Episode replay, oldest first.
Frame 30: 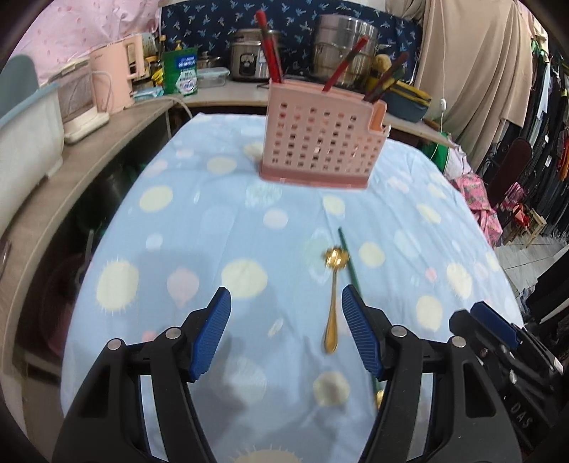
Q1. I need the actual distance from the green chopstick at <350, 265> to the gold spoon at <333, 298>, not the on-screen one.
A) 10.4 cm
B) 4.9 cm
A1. B

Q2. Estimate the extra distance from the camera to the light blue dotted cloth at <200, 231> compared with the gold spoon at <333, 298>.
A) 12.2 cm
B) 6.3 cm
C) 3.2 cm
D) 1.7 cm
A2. C

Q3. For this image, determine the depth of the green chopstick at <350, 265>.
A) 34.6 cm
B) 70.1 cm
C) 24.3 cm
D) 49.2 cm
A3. C

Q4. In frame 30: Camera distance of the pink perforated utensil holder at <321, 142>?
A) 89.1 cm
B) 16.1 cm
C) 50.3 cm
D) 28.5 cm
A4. D

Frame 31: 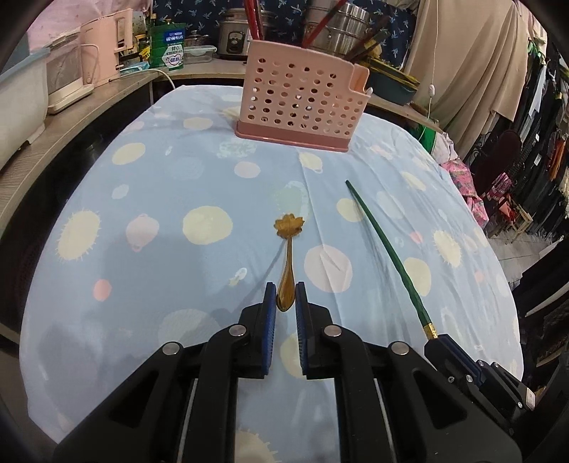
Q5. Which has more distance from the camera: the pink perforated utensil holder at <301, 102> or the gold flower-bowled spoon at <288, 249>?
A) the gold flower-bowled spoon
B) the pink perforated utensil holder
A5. B

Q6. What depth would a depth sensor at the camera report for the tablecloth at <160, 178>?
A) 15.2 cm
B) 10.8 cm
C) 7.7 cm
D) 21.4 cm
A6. D

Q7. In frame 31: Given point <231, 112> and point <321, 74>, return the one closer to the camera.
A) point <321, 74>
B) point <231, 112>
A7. A

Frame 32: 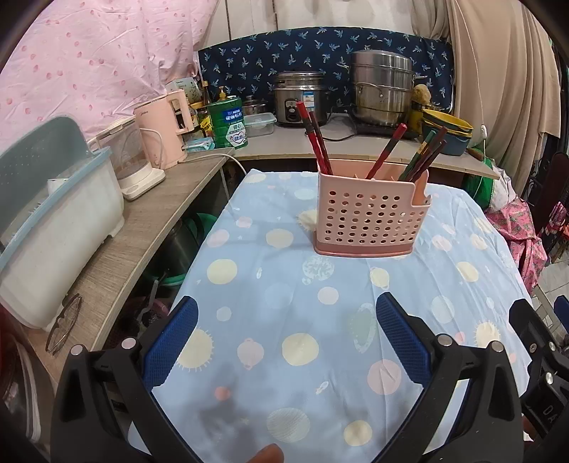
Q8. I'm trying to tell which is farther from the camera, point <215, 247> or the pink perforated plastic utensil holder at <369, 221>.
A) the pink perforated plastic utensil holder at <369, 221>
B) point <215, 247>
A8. B

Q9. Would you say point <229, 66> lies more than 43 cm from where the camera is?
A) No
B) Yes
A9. B

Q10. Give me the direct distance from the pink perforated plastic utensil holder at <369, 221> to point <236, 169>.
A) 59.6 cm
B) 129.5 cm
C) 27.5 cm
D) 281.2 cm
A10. A

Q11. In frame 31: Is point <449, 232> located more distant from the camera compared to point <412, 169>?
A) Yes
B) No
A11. B

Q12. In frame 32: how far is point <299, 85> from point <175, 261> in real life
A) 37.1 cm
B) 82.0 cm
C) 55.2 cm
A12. B

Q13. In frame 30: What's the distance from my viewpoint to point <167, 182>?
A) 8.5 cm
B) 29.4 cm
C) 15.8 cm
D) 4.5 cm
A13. B

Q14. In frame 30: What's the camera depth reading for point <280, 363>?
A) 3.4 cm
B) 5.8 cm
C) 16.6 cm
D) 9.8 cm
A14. C

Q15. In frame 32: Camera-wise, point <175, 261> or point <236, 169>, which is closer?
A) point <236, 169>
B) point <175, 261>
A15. B

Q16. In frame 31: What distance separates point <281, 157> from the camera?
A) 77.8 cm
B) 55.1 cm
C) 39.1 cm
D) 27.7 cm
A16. D

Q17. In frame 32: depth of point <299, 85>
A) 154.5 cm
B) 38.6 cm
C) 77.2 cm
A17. C

